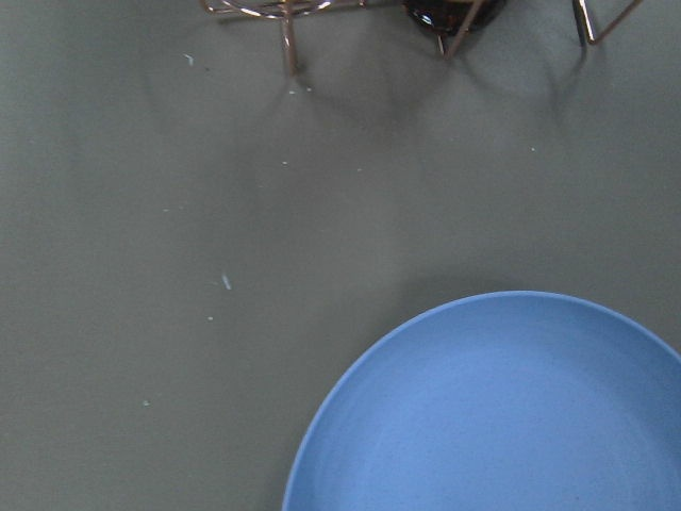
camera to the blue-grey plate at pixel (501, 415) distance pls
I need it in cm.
Roughly 25.9 centimeters
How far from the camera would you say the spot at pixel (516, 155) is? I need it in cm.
Roughly 28.0 centimeters
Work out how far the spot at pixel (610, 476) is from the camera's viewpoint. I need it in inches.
Roughly 10.1 inches
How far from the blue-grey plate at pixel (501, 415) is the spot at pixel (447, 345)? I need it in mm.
Roughly 48 millimeters
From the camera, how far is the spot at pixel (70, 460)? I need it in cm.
Roughly 24.8 centimeters
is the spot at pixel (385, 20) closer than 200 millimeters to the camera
No
